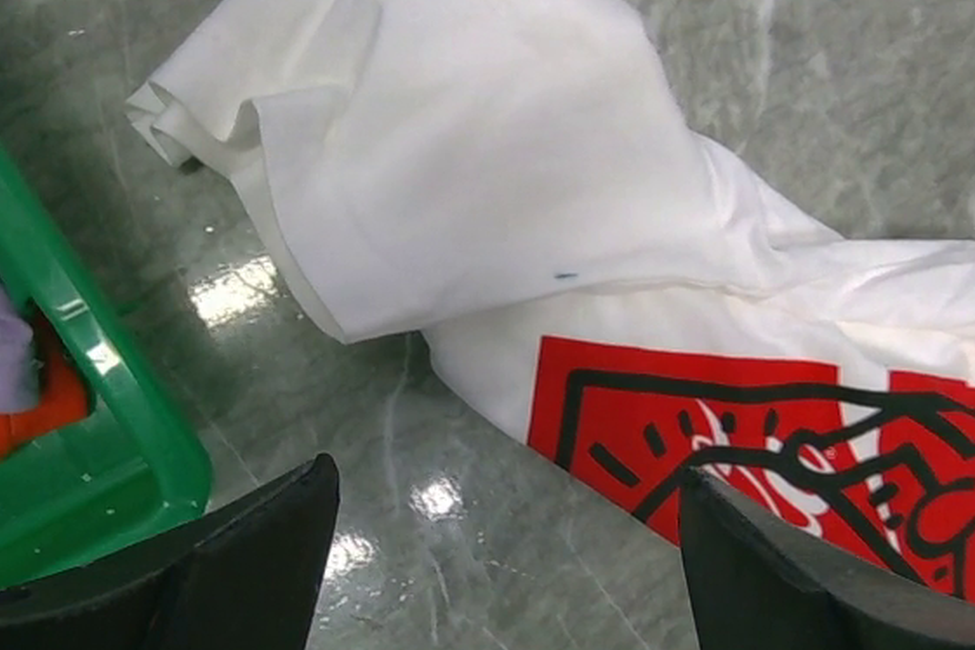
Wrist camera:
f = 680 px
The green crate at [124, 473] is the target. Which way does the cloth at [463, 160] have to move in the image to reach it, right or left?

left

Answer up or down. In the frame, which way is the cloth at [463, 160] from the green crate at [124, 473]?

up

